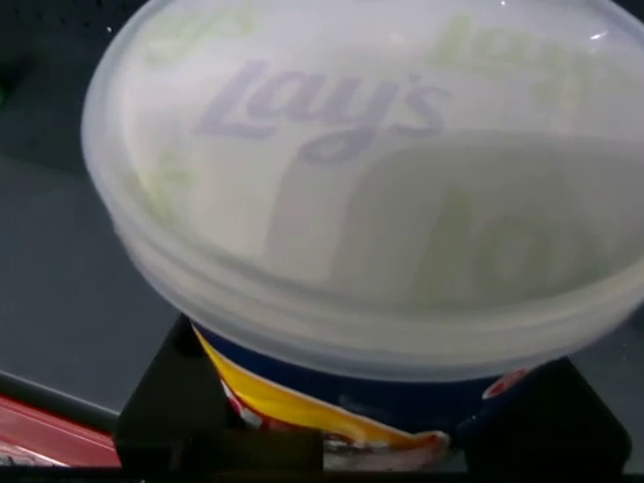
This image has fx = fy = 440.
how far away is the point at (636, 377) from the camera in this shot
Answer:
24.9 centimeters.
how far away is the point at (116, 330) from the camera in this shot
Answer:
24.9 centimeters.
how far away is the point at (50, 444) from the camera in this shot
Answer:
22.8 centimeters.
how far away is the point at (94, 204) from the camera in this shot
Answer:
30.1 centimeters.
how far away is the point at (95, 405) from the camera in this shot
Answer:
22.6 centimeters.
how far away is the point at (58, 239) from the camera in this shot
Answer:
28.4 centimeters.
